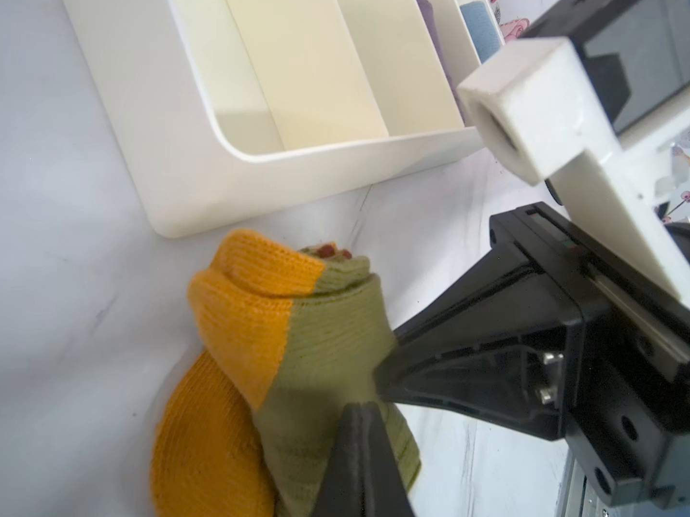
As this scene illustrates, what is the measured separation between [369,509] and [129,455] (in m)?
0.09

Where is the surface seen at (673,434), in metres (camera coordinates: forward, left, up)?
(0.090, -0.093, -0.047)

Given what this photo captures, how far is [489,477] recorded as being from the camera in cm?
22.9

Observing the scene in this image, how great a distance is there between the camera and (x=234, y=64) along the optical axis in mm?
162

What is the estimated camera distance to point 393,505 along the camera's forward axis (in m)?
0.06

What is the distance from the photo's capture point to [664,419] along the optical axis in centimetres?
9.3

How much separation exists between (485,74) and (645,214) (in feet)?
0.20

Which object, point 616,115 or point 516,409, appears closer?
point 616,115

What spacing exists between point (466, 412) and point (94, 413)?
0.13 meters

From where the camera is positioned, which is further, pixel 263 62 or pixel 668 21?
pixel 263 62

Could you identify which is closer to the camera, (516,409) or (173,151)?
(173,151)

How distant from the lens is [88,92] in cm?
12.1

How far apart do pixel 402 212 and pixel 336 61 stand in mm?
120

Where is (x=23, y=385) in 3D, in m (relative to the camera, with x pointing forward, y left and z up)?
(0.097, 0.089, -0.033)

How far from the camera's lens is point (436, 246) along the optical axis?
0.25 m

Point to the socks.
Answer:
[303,348]

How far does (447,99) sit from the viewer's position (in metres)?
0.17

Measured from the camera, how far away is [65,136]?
4.51 inches
